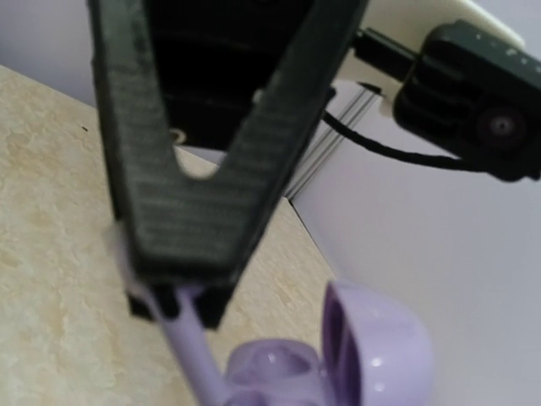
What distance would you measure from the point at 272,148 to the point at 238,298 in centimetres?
47.3

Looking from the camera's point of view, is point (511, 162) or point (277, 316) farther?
point (277, 316)

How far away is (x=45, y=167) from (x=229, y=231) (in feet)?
1.558

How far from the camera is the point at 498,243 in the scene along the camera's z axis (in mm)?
624

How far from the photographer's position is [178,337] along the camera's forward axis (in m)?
0.062

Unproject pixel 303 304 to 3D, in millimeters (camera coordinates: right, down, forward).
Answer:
(54, 149, 622)

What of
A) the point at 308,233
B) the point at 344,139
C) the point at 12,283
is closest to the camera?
the point at 12,283

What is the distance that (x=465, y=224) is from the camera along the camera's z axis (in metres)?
0.675

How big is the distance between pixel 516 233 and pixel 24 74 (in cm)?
82.0

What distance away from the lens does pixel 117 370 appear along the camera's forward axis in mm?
327

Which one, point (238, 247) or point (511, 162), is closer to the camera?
point (238, 247)

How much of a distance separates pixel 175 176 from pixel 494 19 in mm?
116

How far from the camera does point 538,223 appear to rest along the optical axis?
58.6cm

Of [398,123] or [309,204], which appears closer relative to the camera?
[398,123]

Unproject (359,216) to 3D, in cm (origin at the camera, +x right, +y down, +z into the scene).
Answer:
(18.6, 2.6, 84.6)

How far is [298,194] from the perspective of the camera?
99.7 cm

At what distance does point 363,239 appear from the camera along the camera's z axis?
819mm

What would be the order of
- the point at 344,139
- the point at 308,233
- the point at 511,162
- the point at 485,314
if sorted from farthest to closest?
the point at 344,139 → the point at 308,233 → the point at 485,314 → the point at 511,162

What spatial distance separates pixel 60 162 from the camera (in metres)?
0.494

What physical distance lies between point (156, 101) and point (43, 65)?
69.3cm

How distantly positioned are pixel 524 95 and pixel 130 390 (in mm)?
331

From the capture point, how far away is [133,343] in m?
0.360

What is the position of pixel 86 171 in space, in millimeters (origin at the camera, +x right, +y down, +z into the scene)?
(-226, -40, 518)
